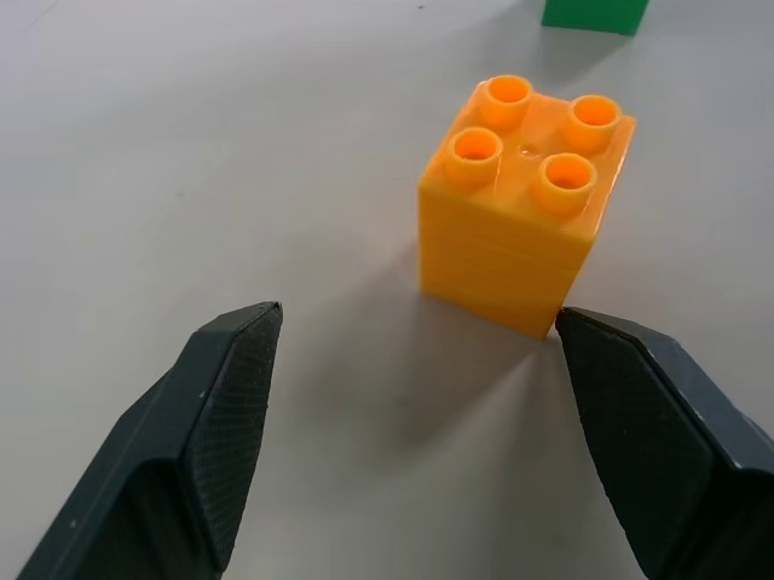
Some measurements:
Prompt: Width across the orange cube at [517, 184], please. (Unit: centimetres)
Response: That'd be about 3.3cm.

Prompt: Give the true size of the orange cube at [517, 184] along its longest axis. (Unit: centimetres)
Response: Best guess, 4.9cm.

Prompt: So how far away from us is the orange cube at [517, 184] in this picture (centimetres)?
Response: I'd estimate 8.8cm.

